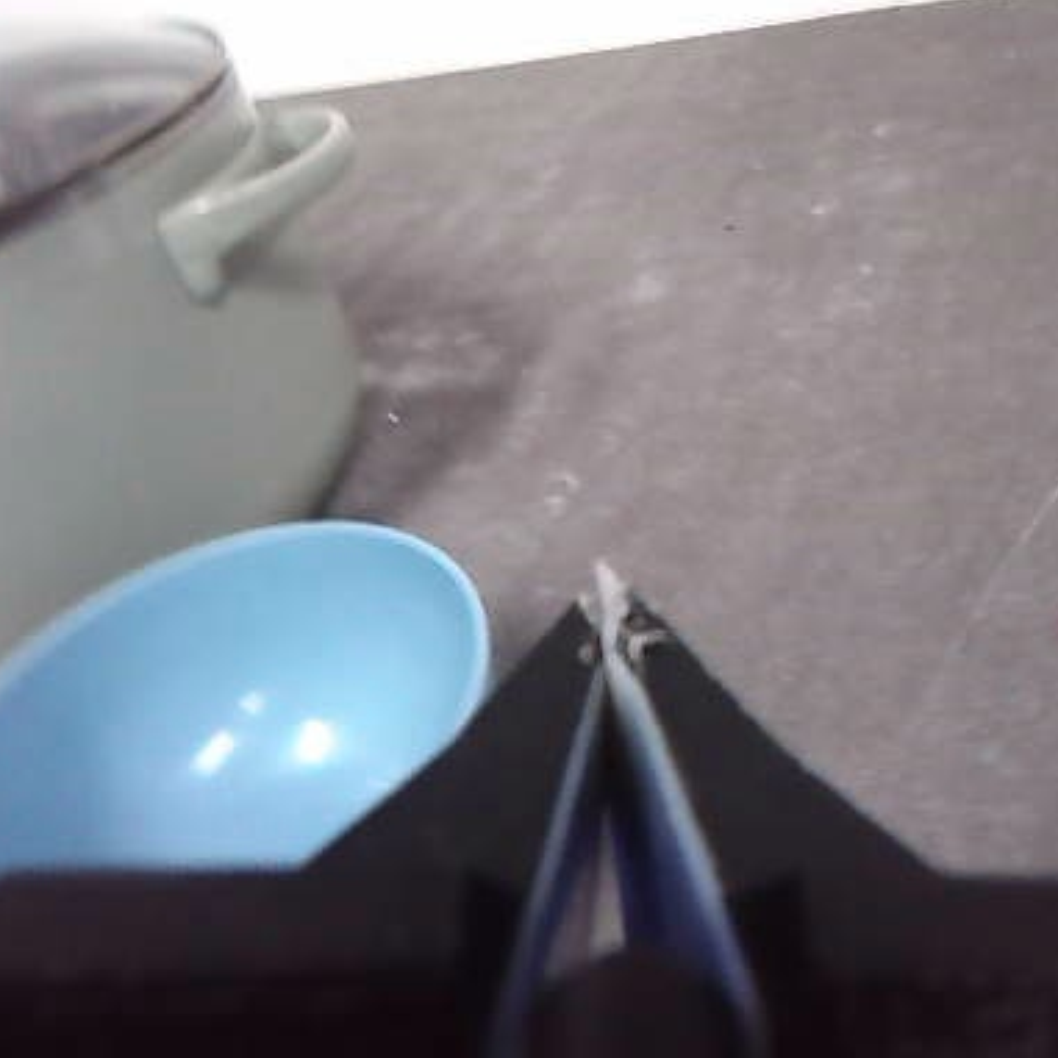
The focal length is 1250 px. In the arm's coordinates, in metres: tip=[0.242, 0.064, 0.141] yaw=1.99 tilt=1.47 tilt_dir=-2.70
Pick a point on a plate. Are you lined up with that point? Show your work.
Plate: pixel (201, 698)
Where the gripper would land if it went straight down: below the picture
Error right in the picture ≈ -0.122 m
Error up in the picture ≈ 0.129 m
Picture right, in the arm's axes = (cos(yaw), sin(yaw)) = (cos(1.99), sin(1.99)) = (-0.407, 0.913)
Picture up, in the arm's axes = (-sin(yaw), cos(yaw)) = (-0.913, -0.407)
Move = error right × picture right + error up × picture up = -0.122 × (-0.407, 0.913) + 0.129 × (-0.913, -0.407) = (-0.068, -0.164) m
New position = tip + move = (0.242, 0.064) + (-0.068, -0.164) = (0.174, -0.100) m
Distance to move = √((-0.068)² + (-0.164)²) = 0.178 m
Lined up (within 0.02 m)? 0.178 ≥ 0.02, so no
